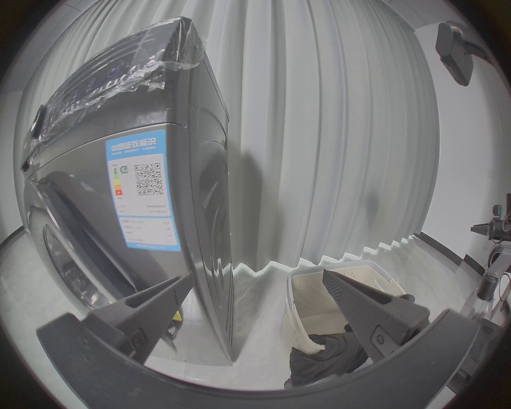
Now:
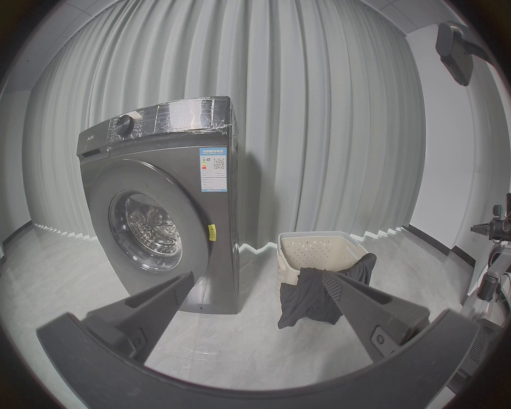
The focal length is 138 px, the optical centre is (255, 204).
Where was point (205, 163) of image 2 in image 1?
[119, 180]
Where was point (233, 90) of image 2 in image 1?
[224, 68]
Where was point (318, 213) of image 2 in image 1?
[331, 226]
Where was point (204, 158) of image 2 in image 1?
[115, 166]
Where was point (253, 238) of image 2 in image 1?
[251, 260]
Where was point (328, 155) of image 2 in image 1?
[345, 155]
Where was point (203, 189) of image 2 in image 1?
[130, 242]
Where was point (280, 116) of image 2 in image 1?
[286, 103]
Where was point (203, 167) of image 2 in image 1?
[116, 190]
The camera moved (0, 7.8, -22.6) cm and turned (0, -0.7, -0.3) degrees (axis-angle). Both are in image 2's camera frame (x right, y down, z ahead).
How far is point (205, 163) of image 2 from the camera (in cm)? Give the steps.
Match in image 1: (119, 180)
Lens distortion: too large to triangulate
Estimated depth: about 32.0 cm
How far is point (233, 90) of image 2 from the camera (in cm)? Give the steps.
Match in image 1: (224, 68)
Lens distortion: too large to triangulate
Estimated depth: about 66.7 cm
